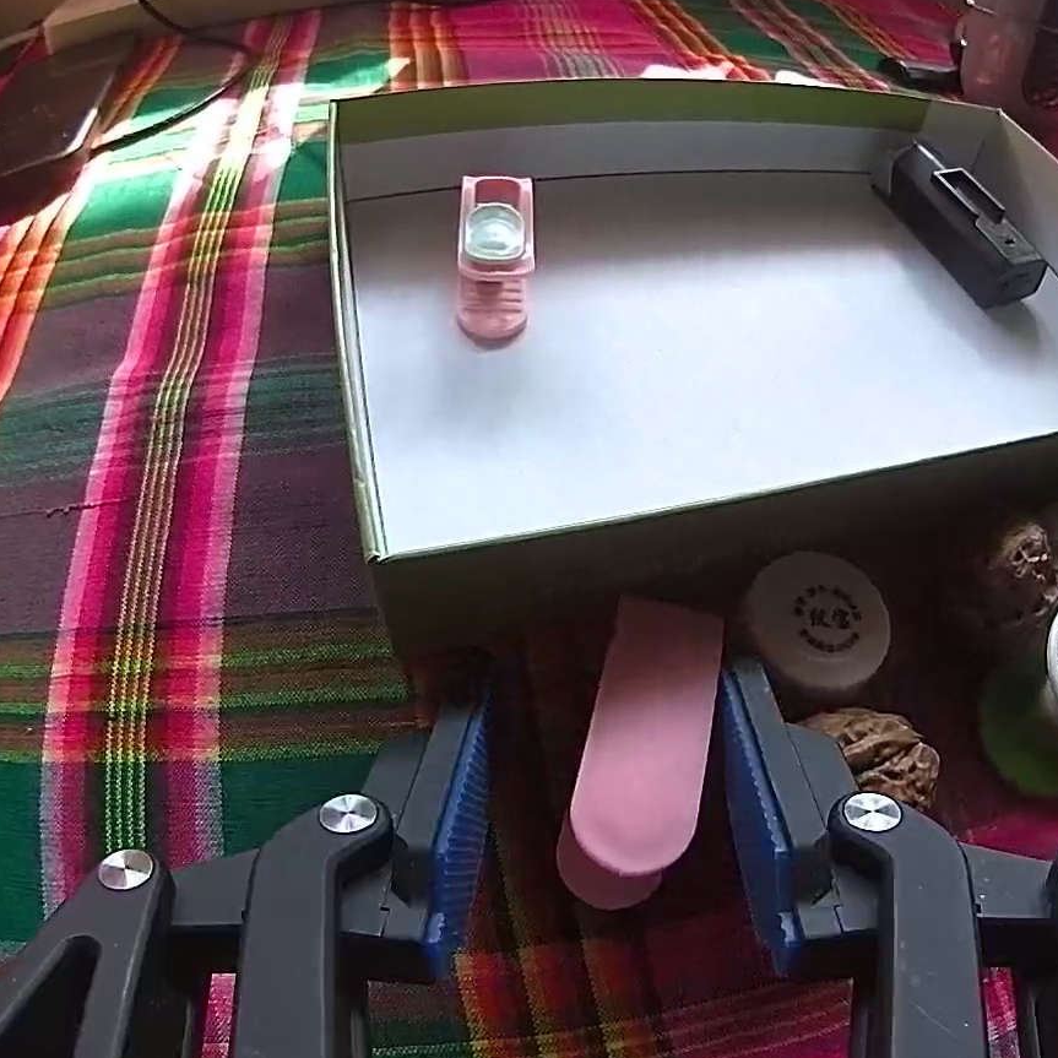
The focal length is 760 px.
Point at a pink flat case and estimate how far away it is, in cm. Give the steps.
Location: (643, 748)
Edges: (584, 743), (706, 774)
Size in pixels = sqrt((706 - 584)**2 + (774 - 743)**2) = 126 px
Actual size ~ 1.8 cm
Distance = focal length * actual size / size in pixels = 760 * 1.8 / 126 = 10.9 cm
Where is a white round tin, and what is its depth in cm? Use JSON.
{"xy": [820, 625], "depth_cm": 12.2}
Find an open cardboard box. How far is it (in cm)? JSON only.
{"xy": [728, 526], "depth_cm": 11.8}
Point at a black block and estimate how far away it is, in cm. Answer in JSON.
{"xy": [961, 220], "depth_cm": 20.9}
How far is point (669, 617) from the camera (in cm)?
11.7
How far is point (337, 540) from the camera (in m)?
0.141
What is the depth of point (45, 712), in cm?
11.0
